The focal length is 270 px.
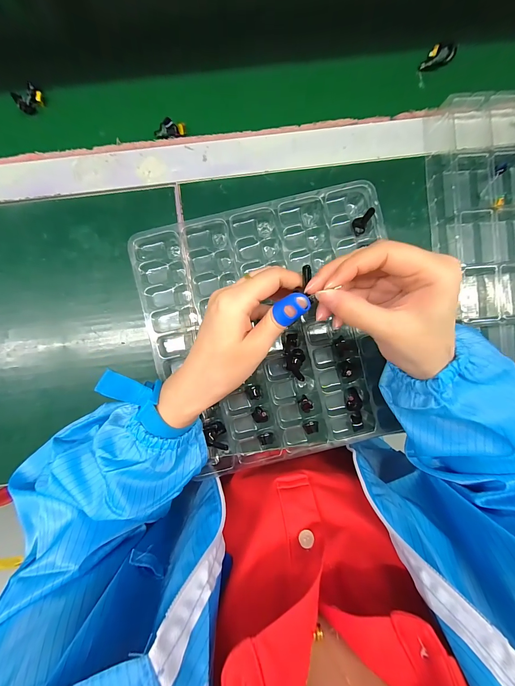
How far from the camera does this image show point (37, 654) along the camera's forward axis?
0.16 meters

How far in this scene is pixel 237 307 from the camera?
18.8cm

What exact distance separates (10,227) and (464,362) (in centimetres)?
44.4

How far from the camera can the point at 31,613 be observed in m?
0.18

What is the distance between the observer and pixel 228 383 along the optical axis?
199 mm

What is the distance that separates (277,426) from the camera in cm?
27.1

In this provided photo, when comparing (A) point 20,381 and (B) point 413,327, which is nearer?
(B) point 413,327

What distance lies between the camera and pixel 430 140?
295 millimetres

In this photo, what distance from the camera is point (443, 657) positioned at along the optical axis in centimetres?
13.1

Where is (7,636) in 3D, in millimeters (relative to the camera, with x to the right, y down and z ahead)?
(-159, 186, 172)

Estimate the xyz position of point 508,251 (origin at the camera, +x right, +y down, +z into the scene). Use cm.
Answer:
(27.8, -10.2, 30.2)

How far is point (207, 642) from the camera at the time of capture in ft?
0.46

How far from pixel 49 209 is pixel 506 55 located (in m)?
0.62

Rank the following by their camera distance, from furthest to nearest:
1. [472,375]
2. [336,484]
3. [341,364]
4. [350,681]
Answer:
[341,364] > [336,484] > [472,375] > [350,681]

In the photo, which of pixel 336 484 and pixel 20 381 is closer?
pixel 336 484

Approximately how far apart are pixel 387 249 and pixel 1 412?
15.71 inches

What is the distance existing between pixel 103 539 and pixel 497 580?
0.29m

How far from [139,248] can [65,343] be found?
0.13 meters

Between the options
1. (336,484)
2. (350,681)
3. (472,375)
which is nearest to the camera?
(350,681)

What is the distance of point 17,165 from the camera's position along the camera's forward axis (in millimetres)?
287

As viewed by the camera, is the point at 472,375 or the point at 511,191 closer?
the point at 472,375

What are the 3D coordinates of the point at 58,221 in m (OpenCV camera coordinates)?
(-0.213, -0.130, 0.291)

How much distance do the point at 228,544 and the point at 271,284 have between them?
195mm
